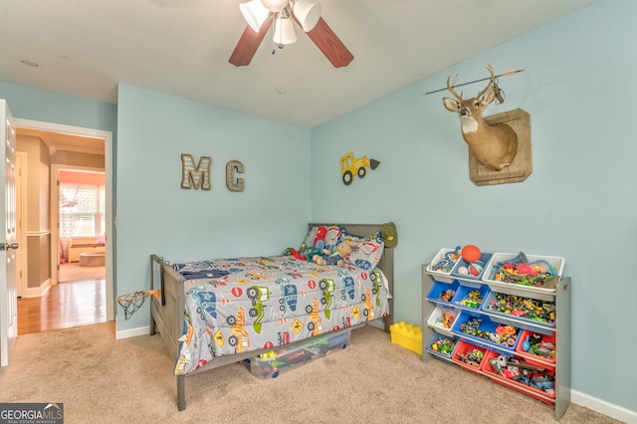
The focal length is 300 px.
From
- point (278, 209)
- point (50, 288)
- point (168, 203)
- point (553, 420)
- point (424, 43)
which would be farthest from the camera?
point (50, 288)

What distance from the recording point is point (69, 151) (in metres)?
5.37

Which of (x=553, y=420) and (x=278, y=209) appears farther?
(x=278, y=209)

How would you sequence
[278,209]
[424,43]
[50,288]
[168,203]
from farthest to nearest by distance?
[50,288] > [278,209] > [168,203] > [424,43]

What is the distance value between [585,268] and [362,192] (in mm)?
2076

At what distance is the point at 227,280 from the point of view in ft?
7.64

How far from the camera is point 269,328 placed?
2182 millimetres

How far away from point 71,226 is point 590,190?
34.6ft

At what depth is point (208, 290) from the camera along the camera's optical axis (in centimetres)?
202

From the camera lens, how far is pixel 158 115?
317 centimetres

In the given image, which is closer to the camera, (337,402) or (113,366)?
(337,402)

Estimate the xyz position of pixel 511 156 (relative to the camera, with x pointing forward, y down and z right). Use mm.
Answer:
(2184, -408, 1423)

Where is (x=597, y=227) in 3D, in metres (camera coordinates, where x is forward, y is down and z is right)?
(1.85, 0.10, 1.75)

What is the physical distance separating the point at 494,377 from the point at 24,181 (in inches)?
246

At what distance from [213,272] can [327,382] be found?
4.35ft

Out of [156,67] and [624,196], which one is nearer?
[624,196]

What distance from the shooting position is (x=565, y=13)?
77.0 inches

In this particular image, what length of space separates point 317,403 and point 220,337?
2.47ft

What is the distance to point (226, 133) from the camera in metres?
3.63

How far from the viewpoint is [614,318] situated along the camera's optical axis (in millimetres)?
1784

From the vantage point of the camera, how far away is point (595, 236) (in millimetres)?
1854

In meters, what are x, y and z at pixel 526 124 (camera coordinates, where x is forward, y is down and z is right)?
(2.15, -0.63, 1.51)

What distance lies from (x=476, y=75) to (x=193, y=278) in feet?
9.35
